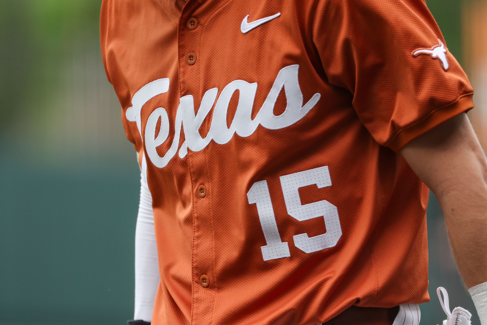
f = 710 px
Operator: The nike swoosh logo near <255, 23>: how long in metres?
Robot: 0.054 m
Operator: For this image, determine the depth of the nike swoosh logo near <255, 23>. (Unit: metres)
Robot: 0.898 m
